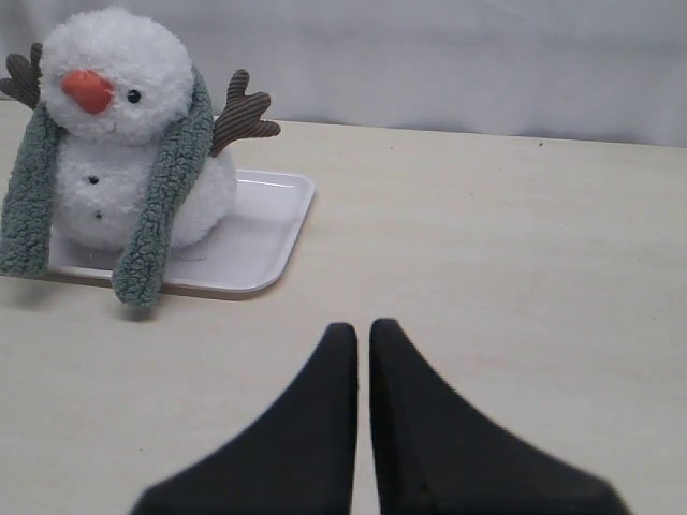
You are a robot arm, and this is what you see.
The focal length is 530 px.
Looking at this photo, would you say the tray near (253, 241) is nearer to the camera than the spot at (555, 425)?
Nope
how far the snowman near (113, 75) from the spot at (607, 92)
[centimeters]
Approximately 56.4 centimeters
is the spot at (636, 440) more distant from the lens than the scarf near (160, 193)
Nope
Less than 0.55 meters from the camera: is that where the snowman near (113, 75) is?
Yep
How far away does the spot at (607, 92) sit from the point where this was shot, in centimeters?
Approximately 65.2 centimeters
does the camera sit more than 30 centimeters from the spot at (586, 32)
Yep
